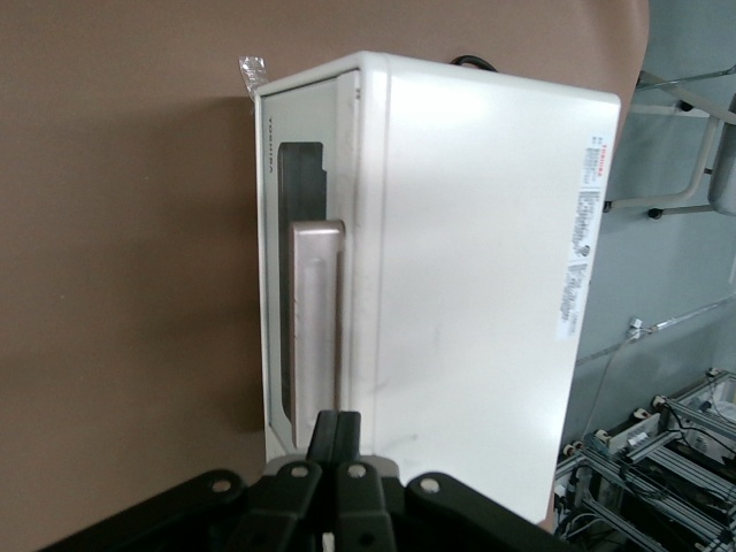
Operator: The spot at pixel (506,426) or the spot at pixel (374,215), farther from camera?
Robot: the spot at pixel (506,426)
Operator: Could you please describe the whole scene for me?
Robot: A white appliance with a handle and a dark window on its front rests on a brown surface, with a black gripper reaching in from the bottom edge. In the background there is a grey floor with part of a chair and some metal framing with cables. The view appears to be turned sideways.
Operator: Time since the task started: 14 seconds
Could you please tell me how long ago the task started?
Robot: The task started 14 seconds ago.
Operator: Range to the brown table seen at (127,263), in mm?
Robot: 357 mm
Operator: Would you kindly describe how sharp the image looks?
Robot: Slightly soft, but mostly clear.
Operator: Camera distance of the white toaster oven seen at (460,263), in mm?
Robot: 259 mm
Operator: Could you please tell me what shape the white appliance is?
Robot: It is a rectangular box with slightly rounded edges.
